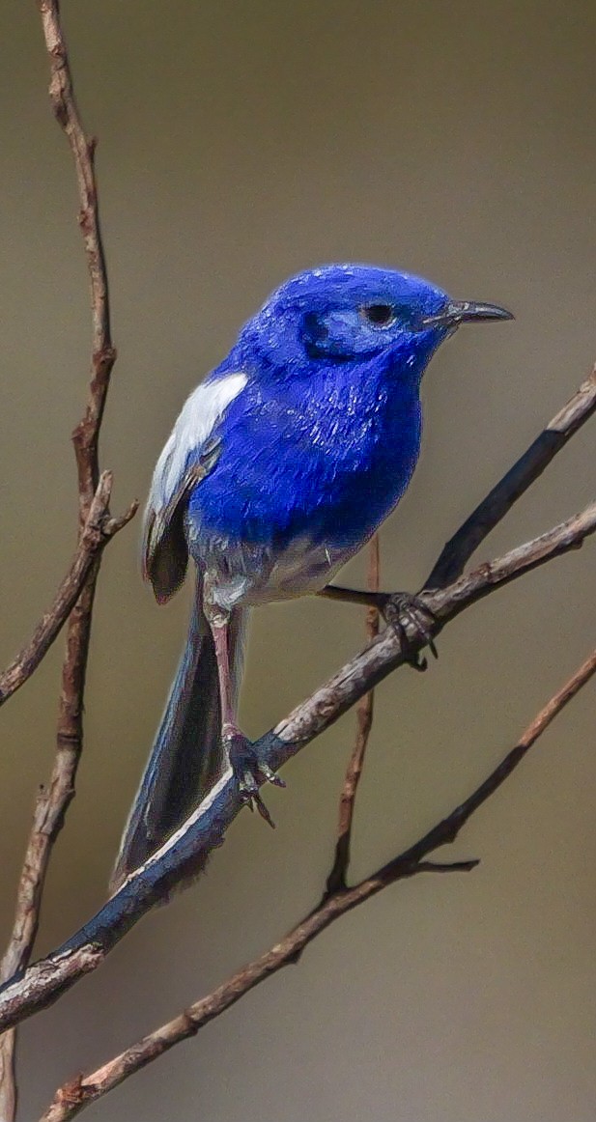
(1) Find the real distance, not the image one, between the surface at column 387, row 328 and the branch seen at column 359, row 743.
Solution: Around 5.9 cm.
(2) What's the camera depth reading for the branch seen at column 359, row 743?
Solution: Around 24.3 cm.
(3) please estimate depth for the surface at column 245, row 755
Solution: Around 22.5 cm.
